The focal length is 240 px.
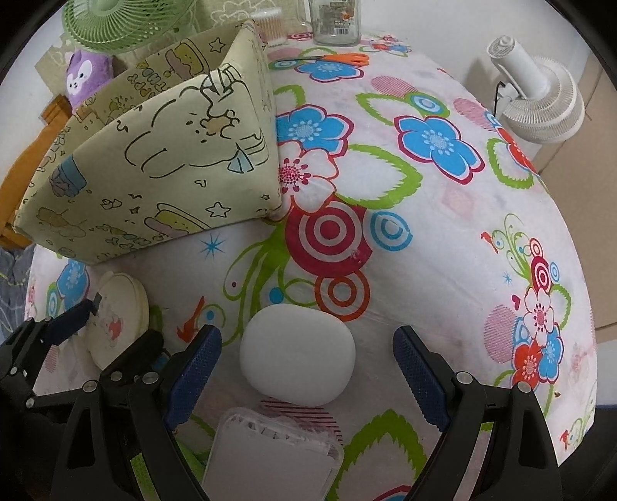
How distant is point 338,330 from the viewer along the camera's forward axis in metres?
0.105

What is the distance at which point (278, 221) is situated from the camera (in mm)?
147

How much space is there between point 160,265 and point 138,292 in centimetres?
2.6

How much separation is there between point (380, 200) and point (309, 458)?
14.8cm

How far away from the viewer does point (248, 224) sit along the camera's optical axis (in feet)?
0.489

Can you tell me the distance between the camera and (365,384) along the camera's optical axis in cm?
10.9

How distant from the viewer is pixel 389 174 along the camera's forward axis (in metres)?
0.151

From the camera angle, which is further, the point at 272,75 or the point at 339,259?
the point at 272,75

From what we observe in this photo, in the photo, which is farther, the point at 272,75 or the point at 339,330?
the point at 272,75

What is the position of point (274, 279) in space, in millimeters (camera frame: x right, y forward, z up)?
(-18, 134, -9)

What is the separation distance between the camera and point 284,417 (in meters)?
0.108

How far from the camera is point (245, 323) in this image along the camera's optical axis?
127 mm

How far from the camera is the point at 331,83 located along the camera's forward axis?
0.202m

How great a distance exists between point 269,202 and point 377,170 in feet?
0.266

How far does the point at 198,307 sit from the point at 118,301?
0.067 m

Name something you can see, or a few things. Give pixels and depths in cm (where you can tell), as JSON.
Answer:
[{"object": "clear plastic box", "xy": [273, 454]}, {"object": "glass jar", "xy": [336, 19]}, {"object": "white rounded case", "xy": [297, 353], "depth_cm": 10.5}, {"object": "white fan", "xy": [540, 96]}]

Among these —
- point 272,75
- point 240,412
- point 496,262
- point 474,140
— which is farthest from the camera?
point 272,75

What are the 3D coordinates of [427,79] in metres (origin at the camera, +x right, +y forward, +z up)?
(0.152, 0.202, 0.232)
